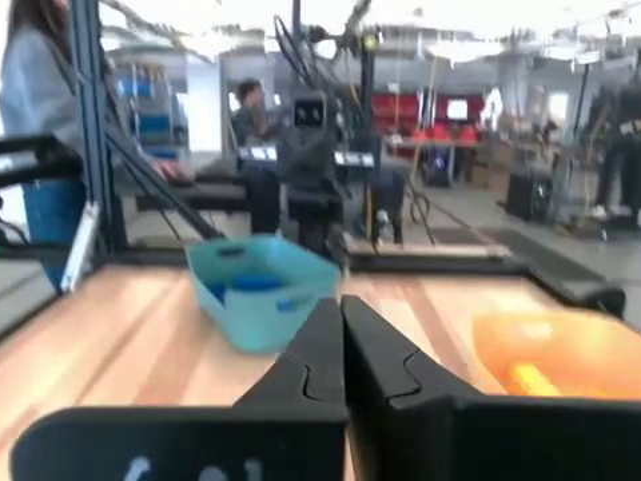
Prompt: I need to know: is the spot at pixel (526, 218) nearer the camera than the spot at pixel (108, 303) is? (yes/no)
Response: no

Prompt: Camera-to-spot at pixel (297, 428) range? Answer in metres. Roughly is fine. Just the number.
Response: 0.03

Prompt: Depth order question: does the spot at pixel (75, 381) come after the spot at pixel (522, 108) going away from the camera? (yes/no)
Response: no

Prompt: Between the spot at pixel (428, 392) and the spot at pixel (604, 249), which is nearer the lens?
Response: spot at pixel (428, 392)

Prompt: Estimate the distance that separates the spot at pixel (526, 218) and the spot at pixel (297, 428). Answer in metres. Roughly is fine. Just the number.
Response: 5.55

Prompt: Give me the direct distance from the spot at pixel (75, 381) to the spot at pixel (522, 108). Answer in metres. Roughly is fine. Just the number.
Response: 5.28

